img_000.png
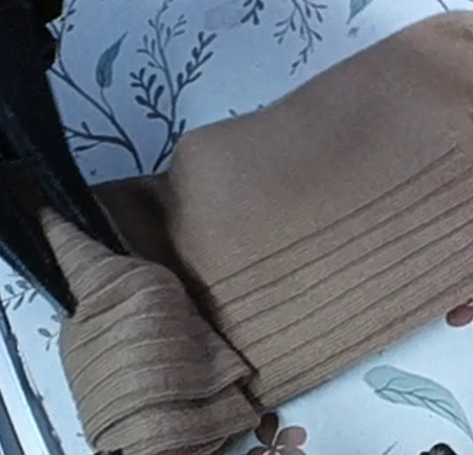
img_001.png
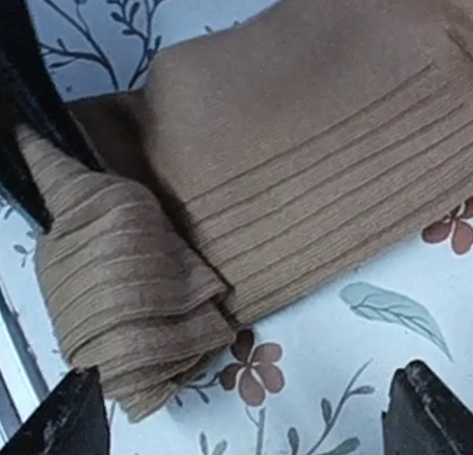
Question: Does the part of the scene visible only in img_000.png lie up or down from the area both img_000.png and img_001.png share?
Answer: up

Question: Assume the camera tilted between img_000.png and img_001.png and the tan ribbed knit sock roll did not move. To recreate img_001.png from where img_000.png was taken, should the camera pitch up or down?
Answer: down

